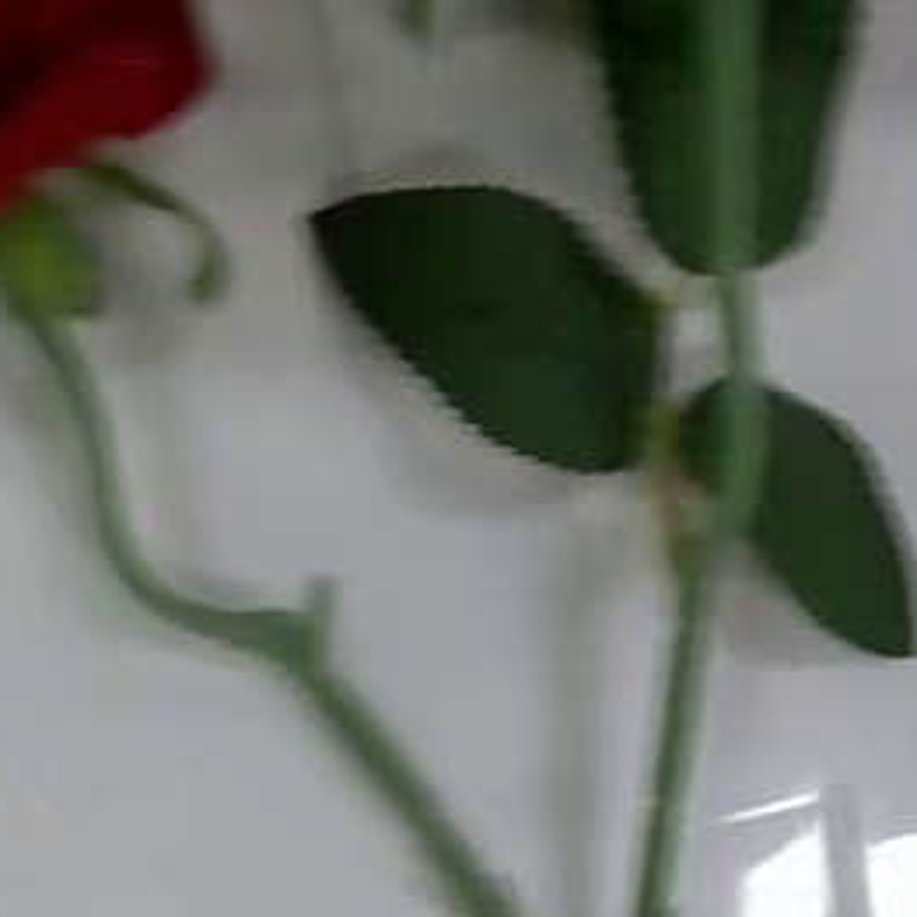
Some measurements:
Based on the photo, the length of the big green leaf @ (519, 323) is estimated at 51 mm.
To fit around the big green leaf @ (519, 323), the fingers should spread 30 mm.
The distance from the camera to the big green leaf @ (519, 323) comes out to 198 mm.
